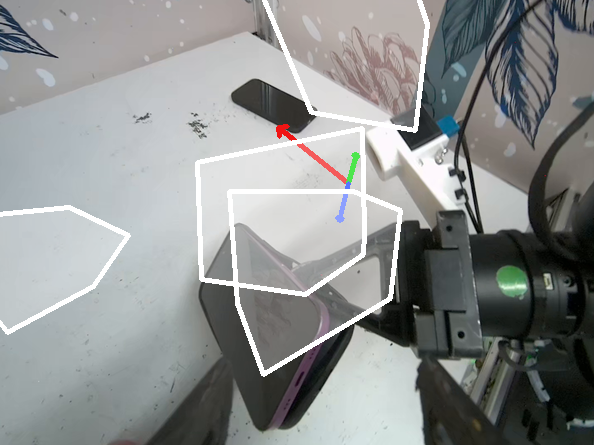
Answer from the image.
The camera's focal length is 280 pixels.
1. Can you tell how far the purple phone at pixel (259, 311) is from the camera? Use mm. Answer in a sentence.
In this image, the depth of the purple phone at pixel (259, 311) is roughly 190 millimeters.
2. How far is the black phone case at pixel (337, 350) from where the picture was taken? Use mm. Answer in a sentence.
The black phone case at pixel (337, 350) appears at a camera distance of 172 millimeters.
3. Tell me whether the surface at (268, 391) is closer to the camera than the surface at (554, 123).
yes
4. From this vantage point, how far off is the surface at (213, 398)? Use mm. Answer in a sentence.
From where the picture was taken, the surface at (213, 398) is about 82 millimeters away.
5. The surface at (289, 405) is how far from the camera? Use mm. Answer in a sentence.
In camera coordinates, the surface at (289, 405) has a depth of 159 millimeters.
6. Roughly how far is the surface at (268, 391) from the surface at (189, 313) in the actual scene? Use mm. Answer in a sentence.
As the crow flies, the surface at (268, 391) to the surface at (189, 313) is 178 millimeters.
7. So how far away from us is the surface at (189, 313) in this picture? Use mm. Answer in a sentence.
From where the picture was taken, the surface at (189, 313) is about 313 millimeters away.
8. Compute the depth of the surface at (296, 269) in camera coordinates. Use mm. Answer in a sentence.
The range from the camera to the surface at (296, 269) is 195 millimeters.
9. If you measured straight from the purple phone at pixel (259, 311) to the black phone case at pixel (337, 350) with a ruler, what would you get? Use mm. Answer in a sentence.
The black phone case at pixel (337, 350) lies at a distance from the purple phone at pixel (259, 311) of about 55 millimeters.
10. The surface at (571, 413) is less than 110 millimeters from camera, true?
no
